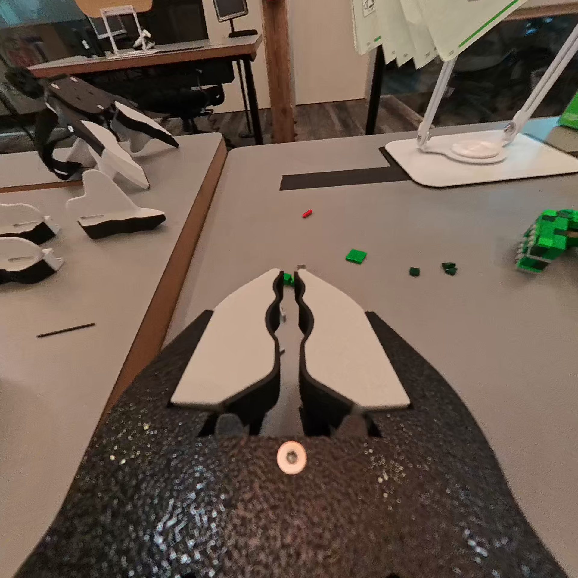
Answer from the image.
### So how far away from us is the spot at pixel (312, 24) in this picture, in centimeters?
It's about 264.1 centimeters away.

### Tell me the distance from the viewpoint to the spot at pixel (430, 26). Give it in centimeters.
Around 22.7 centimeters.

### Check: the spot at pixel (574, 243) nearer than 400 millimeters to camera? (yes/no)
yes

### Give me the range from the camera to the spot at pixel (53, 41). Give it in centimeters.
Around 270.6 centimeters.

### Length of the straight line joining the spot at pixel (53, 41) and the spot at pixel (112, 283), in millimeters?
~4466 millimeters

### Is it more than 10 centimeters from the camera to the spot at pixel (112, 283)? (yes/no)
yes

